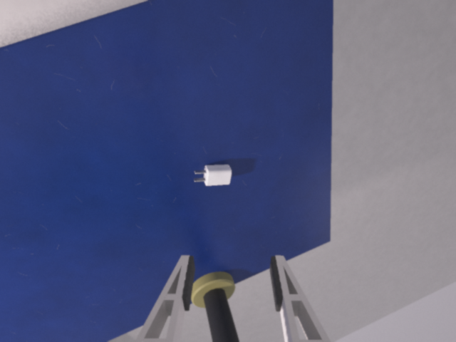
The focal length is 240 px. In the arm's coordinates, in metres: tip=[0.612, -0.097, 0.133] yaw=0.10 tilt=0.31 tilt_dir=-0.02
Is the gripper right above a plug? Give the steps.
Plug: pixel (215, 174)
Spot straight below the gripper: (180, 123)
Offset right in the picture ~ 0.035 m
Offset up in the picture ~ -0.071 m
Picture right, in the arm's axes = (cos(yaw), sin(yaw)) = (cos(0.10), sin(0.10)) = (0.995, 0.100)
Picture up, in the arm's axes = (-sin(yaw), cos(yaw)) = (-0.100, 0.995)
Move = offset right * picture right + offset up * picture up = 0.035 * (0.995, 0.100) + (-0.071) * (-0.100, 0.995) = (0.042, -0.067) m
Target = tip + move = (0.612, -0.097) + (0.042, -0.067) = (0.654, -0.164) m
Distance to move = sqrt(0.042**2 + (-0.067)**2) = 0.079 m
Lined up (within 0.02 m)? 0.079 >= 0.02, so no
